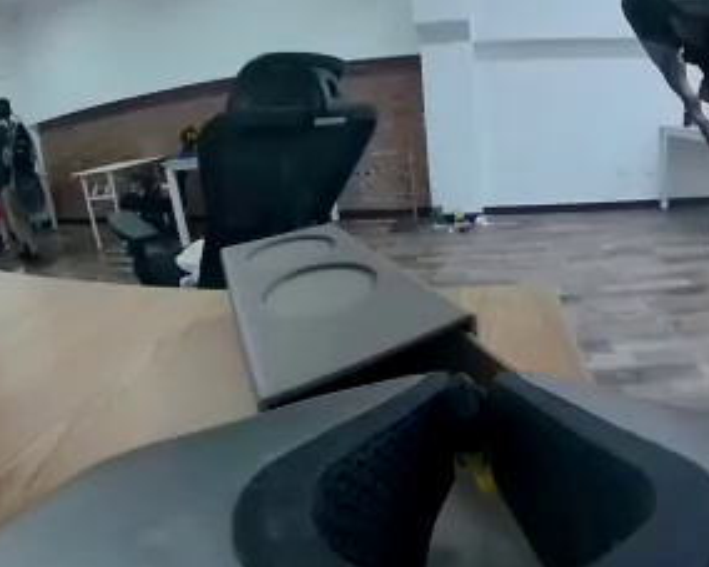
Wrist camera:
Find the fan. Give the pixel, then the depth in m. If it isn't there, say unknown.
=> unknown
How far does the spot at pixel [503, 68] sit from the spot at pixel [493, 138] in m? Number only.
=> 0.58
